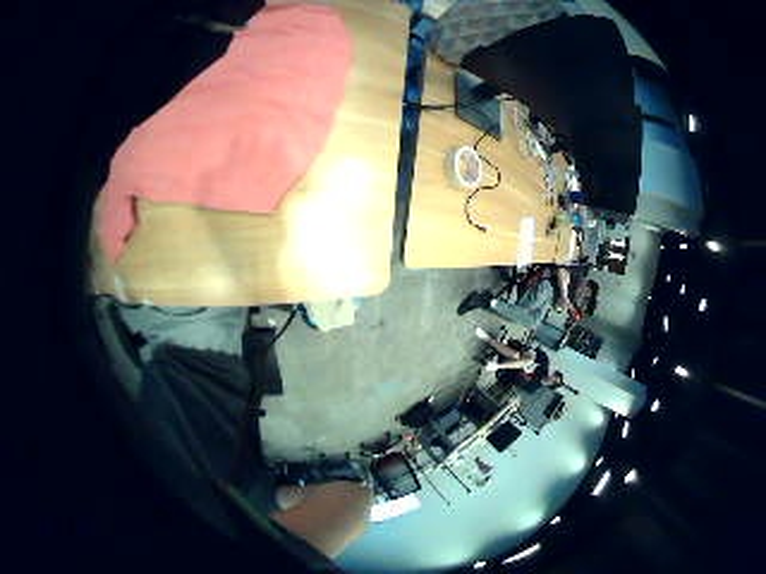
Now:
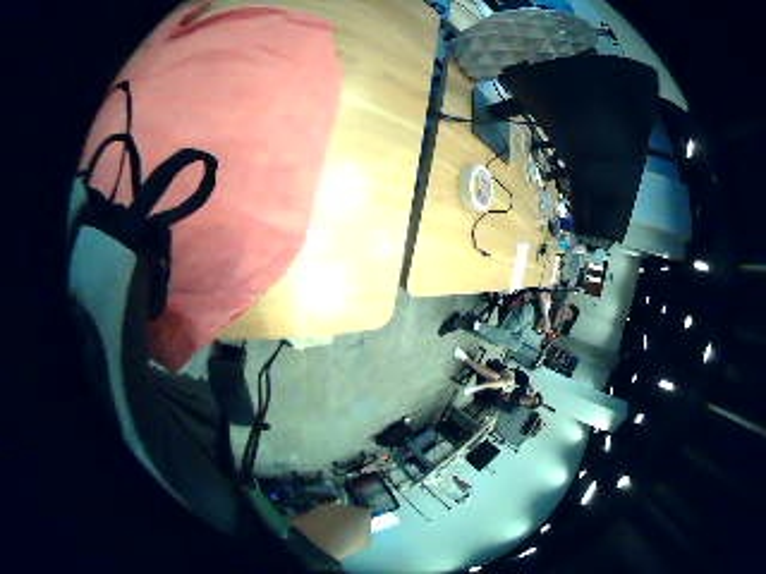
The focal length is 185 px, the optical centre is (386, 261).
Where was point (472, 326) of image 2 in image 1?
[489, 304]
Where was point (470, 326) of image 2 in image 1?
[487, 304]
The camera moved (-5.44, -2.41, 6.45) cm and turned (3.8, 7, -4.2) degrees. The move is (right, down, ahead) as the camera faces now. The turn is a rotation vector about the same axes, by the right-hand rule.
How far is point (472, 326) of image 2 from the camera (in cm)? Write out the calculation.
Same point in image 1: (489, 304)
Lens distortion: too large to triangulate
Depth ≈ 138.4 cm
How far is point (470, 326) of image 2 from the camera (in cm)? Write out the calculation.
Same point in image 1: (487, 304)
Lens distortion: too large to triangulate
Depth ≈ 140.0 cm
